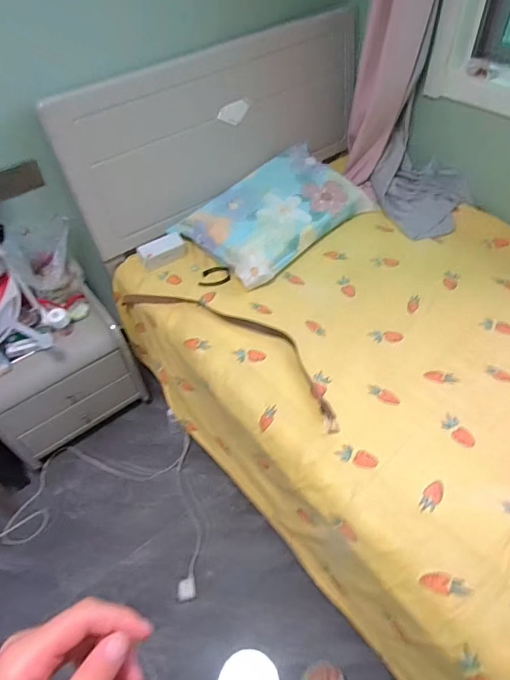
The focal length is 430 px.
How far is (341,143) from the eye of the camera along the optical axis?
5.734 feet

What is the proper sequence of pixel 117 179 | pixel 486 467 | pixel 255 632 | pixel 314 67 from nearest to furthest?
1. pixel 486 467
2. pixel 255 632
3. pixel 117 179
4. pixel 314 67

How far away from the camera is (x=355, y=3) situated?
1528mm

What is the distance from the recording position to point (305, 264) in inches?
56.11

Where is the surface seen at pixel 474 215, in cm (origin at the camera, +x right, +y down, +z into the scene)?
(76.7, -43.8, 151.1)

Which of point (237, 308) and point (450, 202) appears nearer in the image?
point (237, 308)

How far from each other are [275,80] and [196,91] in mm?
284

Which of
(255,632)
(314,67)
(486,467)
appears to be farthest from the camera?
(314,67)

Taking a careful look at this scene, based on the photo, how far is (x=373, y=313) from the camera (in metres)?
1.301

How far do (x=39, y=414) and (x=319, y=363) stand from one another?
2.884 feet

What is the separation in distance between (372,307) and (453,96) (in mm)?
803

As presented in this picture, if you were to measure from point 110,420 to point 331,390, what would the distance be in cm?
85.9

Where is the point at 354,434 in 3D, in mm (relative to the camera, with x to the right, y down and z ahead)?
(238, 227, 1034)

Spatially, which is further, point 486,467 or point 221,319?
point 221,319

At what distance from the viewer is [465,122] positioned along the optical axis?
1461 mm

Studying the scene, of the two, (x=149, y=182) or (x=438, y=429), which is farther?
(x=149, y=182)

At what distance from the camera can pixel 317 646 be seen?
1.203m

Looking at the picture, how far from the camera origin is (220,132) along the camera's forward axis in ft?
4.828

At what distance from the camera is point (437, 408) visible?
1.065 meters

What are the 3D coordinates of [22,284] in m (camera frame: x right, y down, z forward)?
(-0.687, -0.163, 1.277)

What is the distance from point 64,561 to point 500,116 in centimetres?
196.8

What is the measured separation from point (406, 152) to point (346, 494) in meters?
1.336

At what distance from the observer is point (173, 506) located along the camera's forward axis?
141.9 cm
